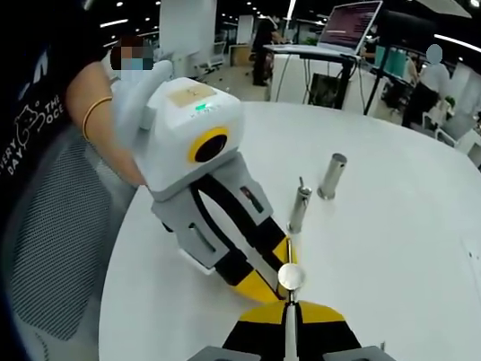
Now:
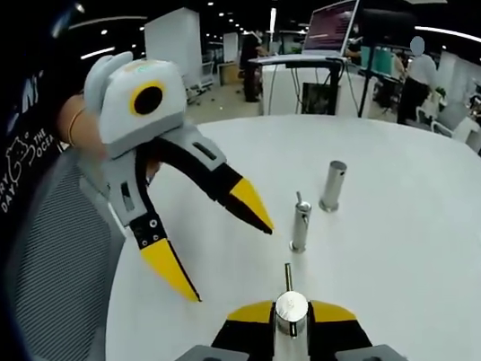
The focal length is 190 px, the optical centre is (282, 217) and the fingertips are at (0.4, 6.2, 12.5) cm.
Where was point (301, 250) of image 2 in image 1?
[296, 230]
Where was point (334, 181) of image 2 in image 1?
[334, 172]
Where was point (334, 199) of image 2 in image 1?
[331, 188]
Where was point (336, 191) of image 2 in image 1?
[334, 181]
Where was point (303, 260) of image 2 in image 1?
[298, 240]
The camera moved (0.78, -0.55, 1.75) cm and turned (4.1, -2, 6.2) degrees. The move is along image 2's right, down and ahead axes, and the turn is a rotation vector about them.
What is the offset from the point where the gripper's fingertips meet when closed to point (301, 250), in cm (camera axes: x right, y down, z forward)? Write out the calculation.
Same point in image 1: (296, 230)
Lens distortion: small
Without the rotation = (296, 230) rotated by (-4.1, 2, -6.2) degrees = (305, 242)
Disparity in y = 242 − 250 = -8 px, too small to triangulate
Estimated depth ≈ 19.8 cm
Right of the camera = (x − centre x) × depth / focal length = (301 − 282) × 19.8 / 190 = 2.0 cm
Down from the camera = (y − centre y) × depth / focal length = (250 − 217) × 19.8 / 190 = 3.4 cm
From the fingertips = (right, down, depth) − fingertips = (2.0, 3.4, 19.8) − (0.4, 6.2, 12.5) = (1.6, -2.8, 7.3) cm
Between the fingers? no
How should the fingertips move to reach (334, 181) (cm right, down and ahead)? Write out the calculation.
Same point in image 1: (334, 172)
Lens distortion: small
Without the rotation = (334, 172) rotated by (-4.1, 2, -6.2) degrees = (336, 180)
Disparity in x = 336 − 334 = 2 px, too small to triangulate
Estimated depth ≈ 20.6 cm
Right of the camera ≈ 5.9 cm
Down from the camera ≈ -4.0 cm
From the fingertips = (right, down, depth) − fingertips = (5.9, -4.0, 20.6) − (0.4, 6.2, 12.5) = (5.5, -10.2, 8.1) cm
Between the fingers? no
